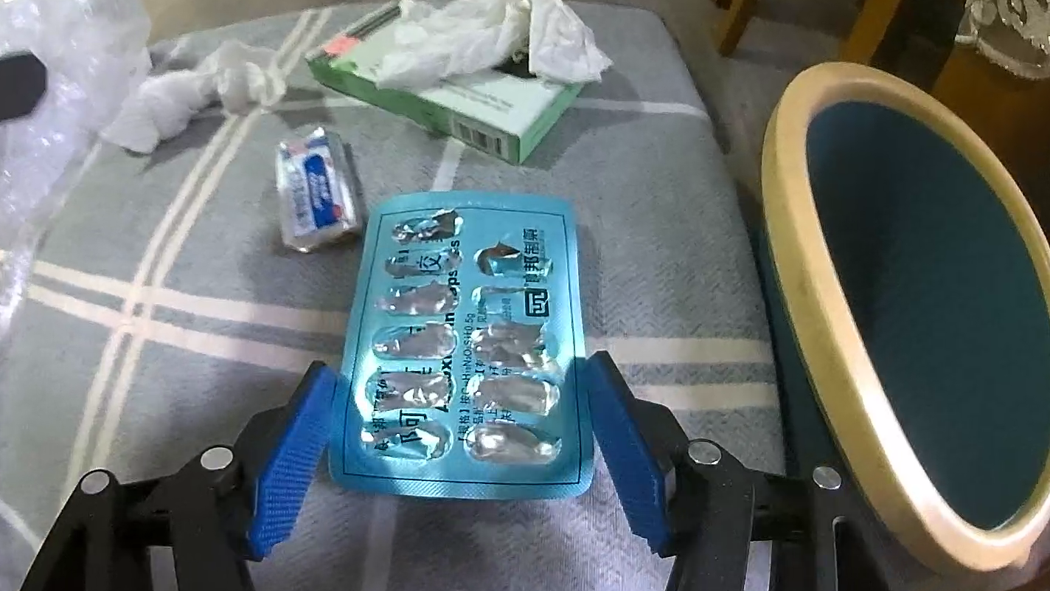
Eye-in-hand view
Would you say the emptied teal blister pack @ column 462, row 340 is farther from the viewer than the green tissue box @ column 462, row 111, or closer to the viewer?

Closer.

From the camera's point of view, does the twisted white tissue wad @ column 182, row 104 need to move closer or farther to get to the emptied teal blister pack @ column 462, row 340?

Closer.

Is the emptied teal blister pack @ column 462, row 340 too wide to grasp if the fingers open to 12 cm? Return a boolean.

False

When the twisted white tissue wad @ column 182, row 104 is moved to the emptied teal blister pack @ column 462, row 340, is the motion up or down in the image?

Down.

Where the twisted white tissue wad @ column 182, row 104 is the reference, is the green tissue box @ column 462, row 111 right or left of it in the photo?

Right.

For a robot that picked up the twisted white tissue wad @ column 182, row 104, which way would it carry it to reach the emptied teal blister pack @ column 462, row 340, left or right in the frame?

Right.

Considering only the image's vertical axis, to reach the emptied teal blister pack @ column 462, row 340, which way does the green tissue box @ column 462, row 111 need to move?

Down.

